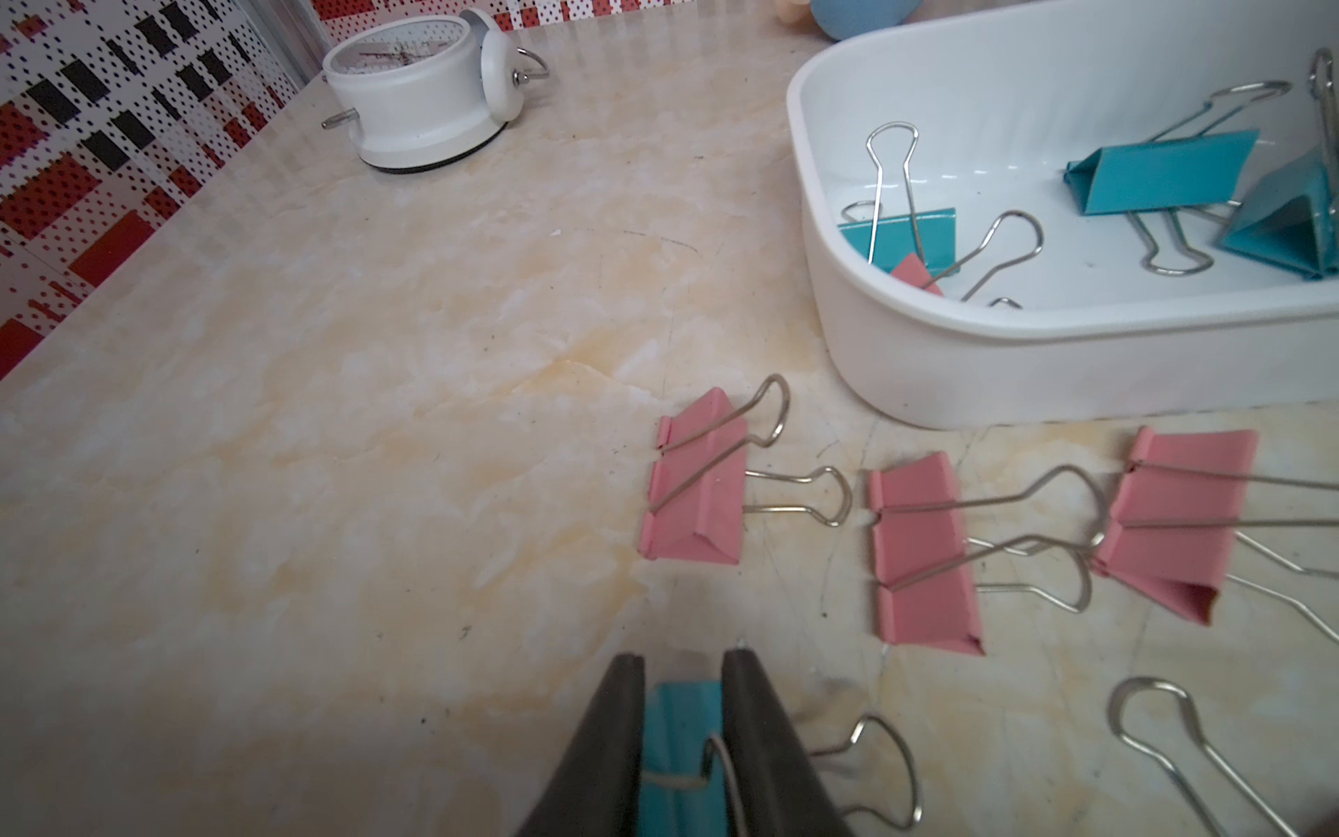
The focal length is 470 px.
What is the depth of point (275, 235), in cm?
31.4
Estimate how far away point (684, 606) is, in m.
0.149
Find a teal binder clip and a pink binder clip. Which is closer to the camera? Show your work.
Teal binder clip: pixel (1174, 172), depth ≈ 19.9 cm
Pink binder clip: pixel (927, 594), depth ≈ 12.9 cm
Compare the depths: 12.9 < 19.9
Answer: pink binder clip
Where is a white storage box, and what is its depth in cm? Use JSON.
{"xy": [1039, 82], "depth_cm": 21.0}
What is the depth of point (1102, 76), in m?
0.208
